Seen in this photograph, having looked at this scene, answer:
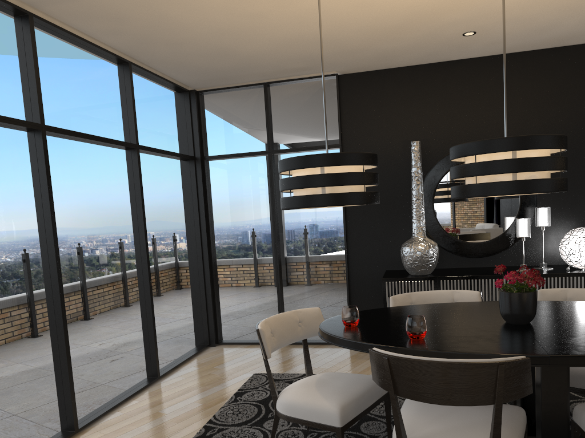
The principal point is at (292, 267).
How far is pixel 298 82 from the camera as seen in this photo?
16.7 ft

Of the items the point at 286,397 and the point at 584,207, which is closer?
the point at 286,397

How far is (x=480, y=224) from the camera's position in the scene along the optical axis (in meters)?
4.83

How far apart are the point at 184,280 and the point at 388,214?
2161mm

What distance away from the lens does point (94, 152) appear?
12.4 feet

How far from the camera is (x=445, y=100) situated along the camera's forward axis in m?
4.79

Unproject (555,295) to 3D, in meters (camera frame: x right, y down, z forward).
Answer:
(1.70, 0.18, 3.26)

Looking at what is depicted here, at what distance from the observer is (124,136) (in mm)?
4161

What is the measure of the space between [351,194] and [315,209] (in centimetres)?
272

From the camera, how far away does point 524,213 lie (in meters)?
4.72

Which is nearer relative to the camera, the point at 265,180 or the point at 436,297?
the point at 436,297

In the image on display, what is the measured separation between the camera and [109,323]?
3.89 m

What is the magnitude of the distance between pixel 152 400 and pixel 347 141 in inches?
120

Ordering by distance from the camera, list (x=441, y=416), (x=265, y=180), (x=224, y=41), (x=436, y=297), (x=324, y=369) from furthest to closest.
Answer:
(x=265, y=180), (x=324, y=369), (x=224, y=41), (x=436, y=297), (x=441, y=416)

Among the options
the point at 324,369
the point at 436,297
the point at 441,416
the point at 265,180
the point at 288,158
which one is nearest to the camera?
the point at 441,416

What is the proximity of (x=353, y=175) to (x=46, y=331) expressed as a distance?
2201 millimetres

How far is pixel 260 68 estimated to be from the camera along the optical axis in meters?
4.63

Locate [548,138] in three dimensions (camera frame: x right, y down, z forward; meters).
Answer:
(1.14, -0.57, 2.25)

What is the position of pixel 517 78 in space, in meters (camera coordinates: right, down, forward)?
(2.07, -1.73, 4.62)

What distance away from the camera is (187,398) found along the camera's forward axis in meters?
3.97

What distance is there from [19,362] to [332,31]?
10.3 feet

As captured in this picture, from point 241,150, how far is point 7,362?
318cm

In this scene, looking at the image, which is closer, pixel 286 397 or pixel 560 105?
pixel 286 397
